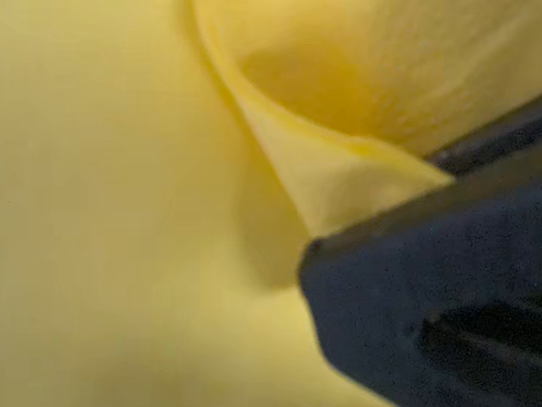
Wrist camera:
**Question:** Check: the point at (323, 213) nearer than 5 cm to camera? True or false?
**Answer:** false

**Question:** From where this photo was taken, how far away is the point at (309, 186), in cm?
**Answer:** 6.8 cm

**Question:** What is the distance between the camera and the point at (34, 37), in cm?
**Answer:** 6.2 cm

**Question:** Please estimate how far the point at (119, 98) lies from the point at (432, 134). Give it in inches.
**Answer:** 1.5 in

